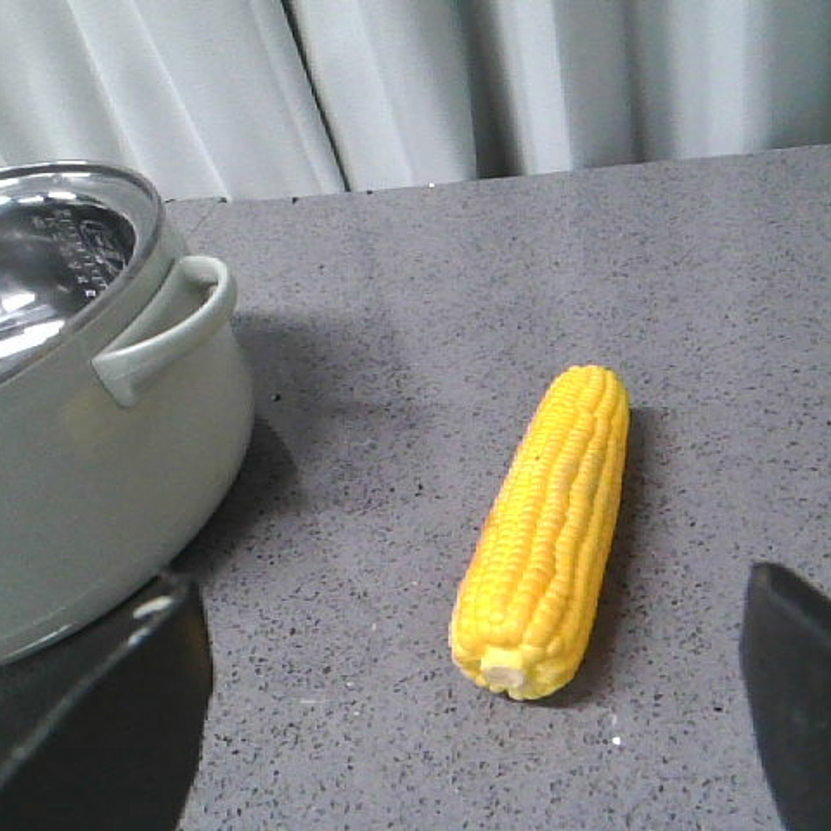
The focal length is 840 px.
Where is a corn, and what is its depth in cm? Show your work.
Position in the image: (549, 521)
Edges: (489, 515), (611, 546)
Apparent size = sqrt((611 - 489)**2 + (546 - 515)**2) = 126 px
Physical size ~ 4.9 cm
Depth = focal length * physical size / apparent size = 840 * 4.9 / 126 = 32.7 cm
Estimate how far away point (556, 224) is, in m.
0.58
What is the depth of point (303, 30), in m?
0.62
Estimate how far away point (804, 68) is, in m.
0.59
